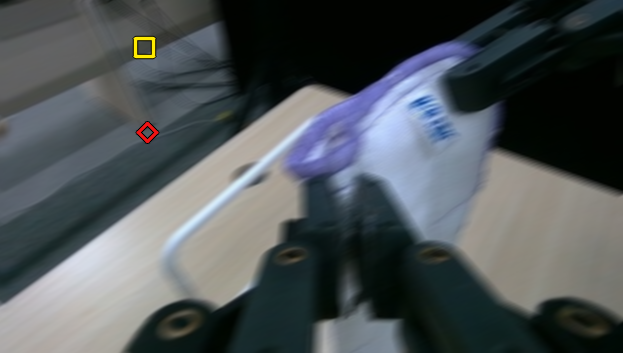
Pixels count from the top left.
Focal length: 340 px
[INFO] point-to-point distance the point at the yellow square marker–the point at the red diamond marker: 384mm
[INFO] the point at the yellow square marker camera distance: 1455mm
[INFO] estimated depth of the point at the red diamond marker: 1604mm
